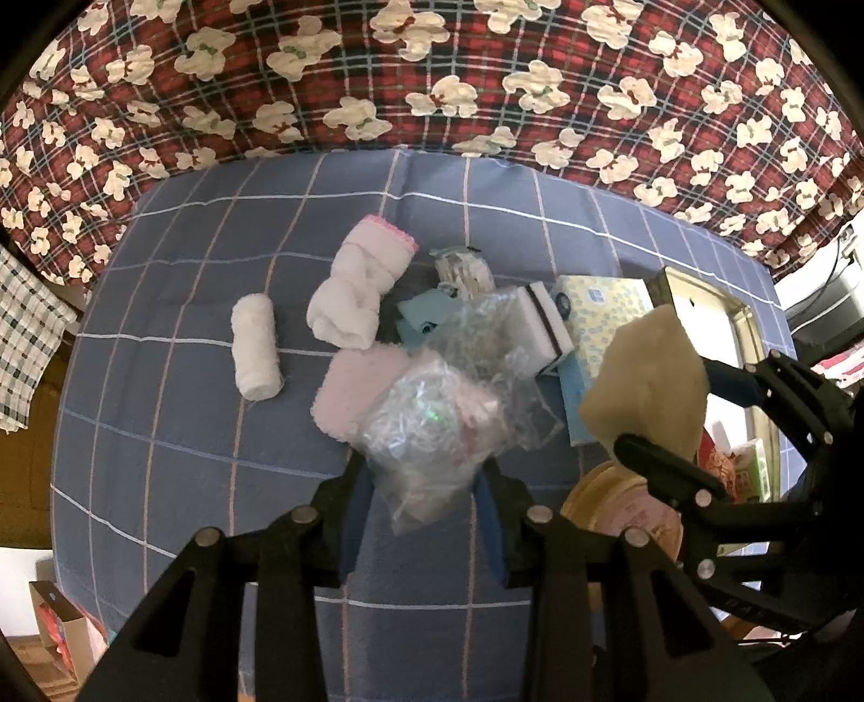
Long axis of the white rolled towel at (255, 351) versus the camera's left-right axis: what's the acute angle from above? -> ~73°
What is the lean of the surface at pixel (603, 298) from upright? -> ~86°
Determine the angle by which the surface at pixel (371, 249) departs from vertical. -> ~63°
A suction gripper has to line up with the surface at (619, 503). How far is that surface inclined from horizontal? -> ~0°
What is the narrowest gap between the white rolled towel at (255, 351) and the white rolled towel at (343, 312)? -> ~33 mm
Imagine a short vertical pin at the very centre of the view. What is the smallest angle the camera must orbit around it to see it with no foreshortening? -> ~66°
